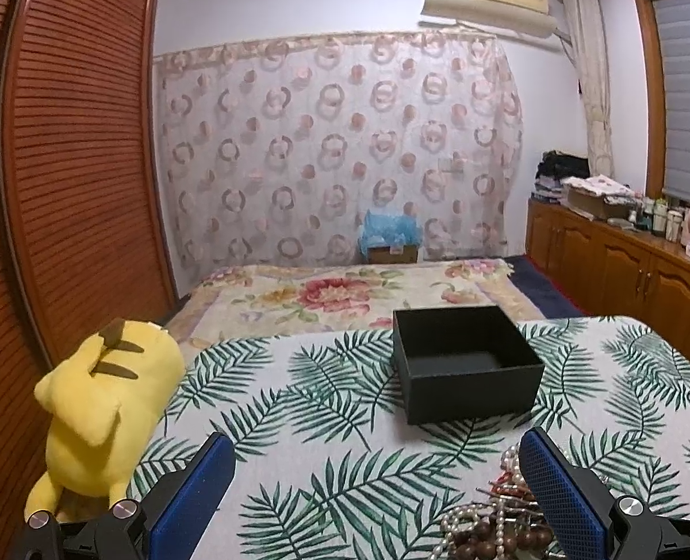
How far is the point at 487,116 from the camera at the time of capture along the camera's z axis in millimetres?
1982

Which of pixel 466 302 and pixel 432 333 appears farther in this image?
pixel 466 302

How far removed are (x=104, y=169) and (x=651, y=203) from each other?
2419 mm

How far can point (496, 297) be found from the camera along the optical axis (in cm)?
121.9

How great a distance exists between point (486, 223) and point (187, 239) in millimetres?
1960

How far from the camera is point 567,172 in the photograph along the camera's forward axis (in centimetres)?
186.0

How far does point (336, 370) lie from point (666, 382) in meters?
0.42

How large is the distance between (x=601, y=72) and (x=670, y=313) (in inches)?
62.86

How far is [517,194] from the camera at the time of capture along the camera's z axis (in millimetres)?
2178

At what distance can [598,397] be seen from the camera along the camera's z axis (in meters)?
0.29

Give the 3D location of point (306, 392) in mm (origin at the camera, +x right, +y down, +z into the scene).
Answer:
(-42, 116, 356)

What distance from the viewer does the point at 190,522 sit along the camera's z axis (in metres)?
0.07

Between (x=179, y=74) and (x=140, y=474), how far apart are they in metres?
2.37

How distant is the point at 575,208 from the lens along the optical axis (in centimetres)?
170.6

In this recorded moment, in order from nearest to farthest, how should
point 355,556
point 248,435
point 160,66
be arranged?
point 355,556 → point 248,435 → point 160,66

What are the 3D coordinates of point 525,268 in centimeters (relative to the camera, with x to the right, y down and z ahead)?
(80.4, -7.3, 144.9)

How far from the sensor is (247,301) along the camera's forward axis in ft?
4.15

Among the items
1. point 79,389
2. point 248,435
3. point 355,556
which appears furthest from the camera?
point 79,389

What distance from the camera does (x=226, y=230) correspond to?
219.8 centimetres

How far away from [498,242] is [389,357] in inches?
81.69

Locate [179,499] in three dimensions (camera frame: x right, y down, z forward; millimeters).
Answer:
(-43, 52, 69)

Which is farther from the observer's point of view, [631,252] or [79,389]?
[631,252]

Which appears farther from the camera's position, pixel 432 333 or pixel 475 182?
pixel 475 182
